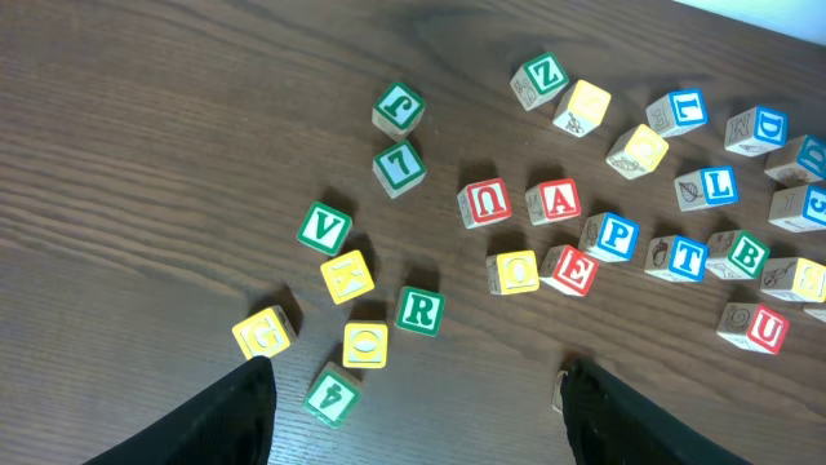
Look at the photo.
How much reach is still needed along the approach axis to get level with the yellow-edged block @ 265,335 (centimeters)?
15.4 cm
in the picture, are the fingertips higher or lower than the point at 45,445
Higher
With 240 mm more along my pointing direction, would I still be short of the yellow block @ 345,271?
No
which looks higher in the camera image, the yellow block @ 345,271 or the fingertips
The yellow block @ 345,271
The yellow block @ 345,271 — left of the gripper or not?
Yes
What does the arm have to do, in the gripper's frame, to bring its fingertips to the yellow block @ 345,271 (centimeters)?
Left: 5.0 cm / down: 8.3 cm / forward: 18.3 cm
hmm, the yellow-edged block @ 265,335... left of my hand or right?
Left
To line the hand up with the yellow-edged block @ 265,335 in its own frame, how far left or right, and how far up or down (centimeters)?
Left: 10.2 cm / down: 11.5 cm
